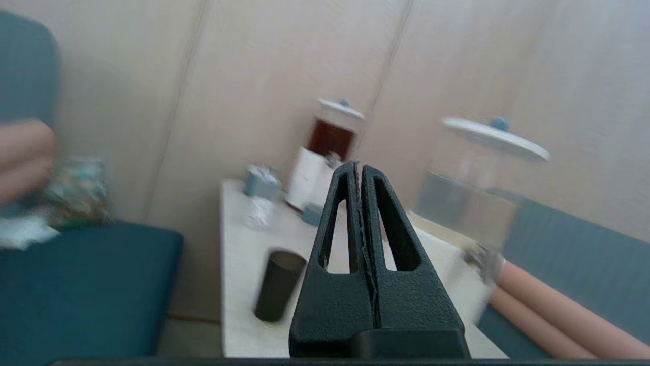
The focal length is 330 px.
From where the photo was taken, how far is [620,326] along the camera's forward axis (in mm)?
1125

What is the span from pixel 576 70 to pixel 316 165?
4.661ft

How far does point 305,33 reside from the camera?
155.8 cm

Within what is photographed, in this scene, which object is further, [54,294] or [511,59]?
[511,59]

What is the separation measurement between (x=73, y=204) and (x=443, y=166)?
1495mm

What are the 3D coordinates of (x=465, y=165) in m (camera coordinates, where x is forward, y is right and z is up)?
(0.586, 0.246, 0.037)

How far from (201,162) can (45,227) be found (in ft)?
2.119

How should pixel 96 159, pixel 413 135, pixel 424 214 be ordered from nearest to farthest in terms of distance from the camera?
pixel 424 214 < pixel 96 159 < pixel 413 135

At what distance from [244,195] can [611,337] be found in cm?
144.0

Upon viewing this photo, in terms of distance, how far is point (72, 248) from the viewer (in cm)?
109.8

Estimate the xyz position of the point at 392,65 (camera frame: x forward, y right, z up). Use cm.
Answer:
(171.9, 34.1, 63.1)

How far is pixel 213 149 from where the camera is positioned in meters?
1.596

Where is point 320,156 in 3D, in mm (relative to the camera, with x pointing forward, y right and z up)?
(1384, -31, 127)

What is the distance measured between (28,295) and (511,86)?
92.50 inches

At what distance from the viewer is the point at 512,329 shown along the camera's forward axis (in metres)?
1.421

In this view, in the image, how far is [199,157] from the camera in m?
1.590

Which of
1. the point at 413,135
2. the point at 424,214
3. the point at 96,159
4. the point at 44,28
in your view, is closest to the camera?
the point at 424,214

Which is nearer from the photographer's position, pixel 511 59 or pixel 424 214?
pixel 424 214

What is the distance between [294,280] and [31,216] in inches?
50.44

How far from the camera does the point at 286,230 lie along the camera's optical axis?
1.137m

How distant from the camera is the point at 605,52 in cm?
154.7

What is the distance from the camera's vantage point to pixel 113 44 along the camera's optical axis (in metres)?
1.355
